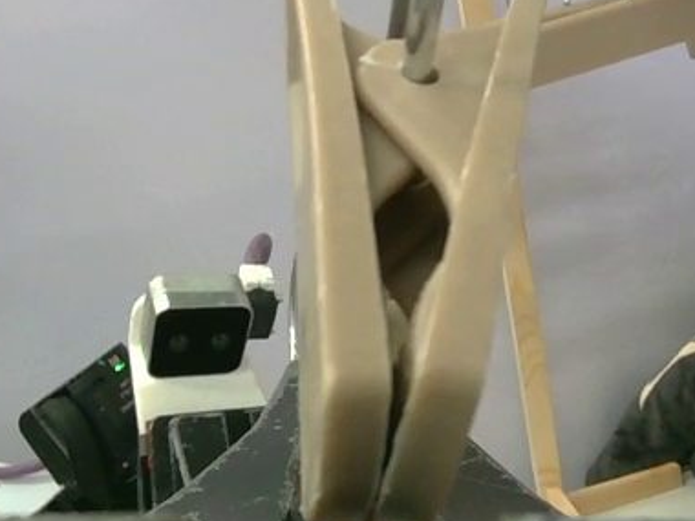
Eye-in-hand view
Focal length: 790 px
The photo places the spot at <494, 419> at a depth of 83.1 cm.
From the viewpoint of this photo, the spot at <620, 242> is 80.0 cm away.
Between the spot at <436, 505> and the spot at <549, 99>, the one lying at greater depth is the spot at <549, 99>.
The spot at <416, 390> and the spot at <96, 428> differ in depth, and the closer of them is the spot at <416, 390>.
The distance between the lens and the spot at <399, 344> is 7.2 cm.
